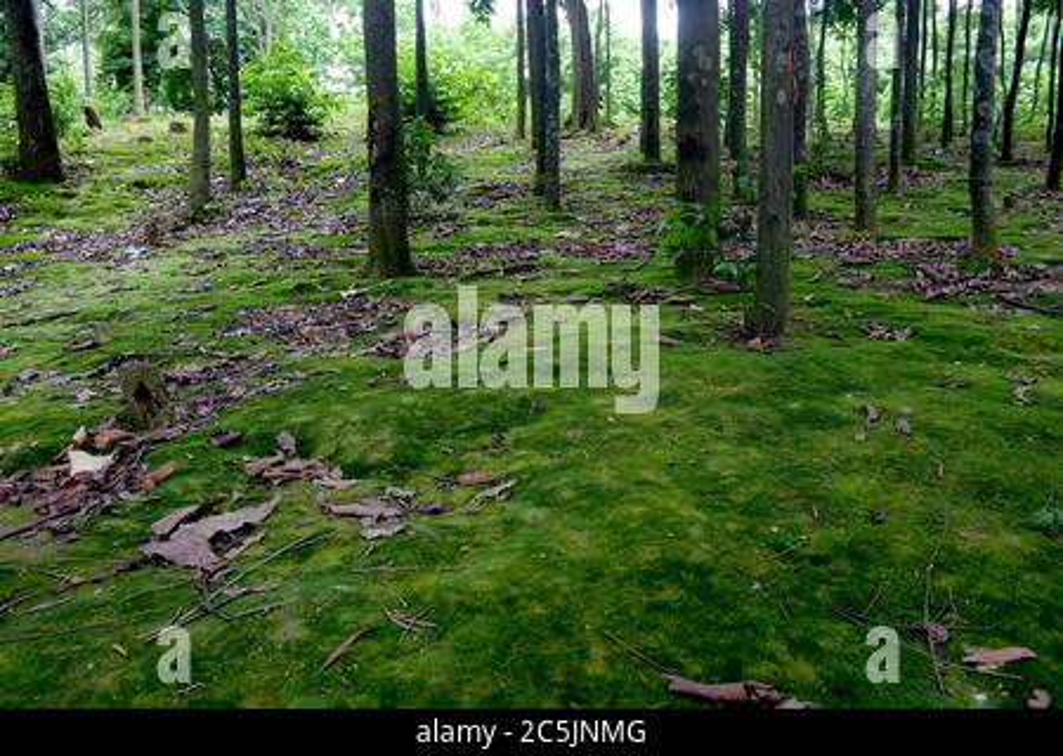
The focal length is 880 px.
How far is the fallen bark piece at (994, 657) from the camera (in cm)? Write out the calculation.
Edges: (961, 658), (1037, 657)
Physical size ≈ 25.2 cm
Size in pixels = √((1037 - 961)² + (658 - 657)²) = 76 px
Depth = focal length × physical size / size in pixels = 880 × 25.2 / 76 = 291.8 cm
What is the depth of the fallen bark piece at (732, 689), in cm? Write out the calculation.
Edges: (665, 686), (785, 697)
Physical size ≈ 37.5 cm
Size in pixels = √((785 - 665)² + (697 - 686)²) = 121 px
Depth = focal length × physical size / size in pixels = 880 × 37.5 / 121 = 272.7 cm
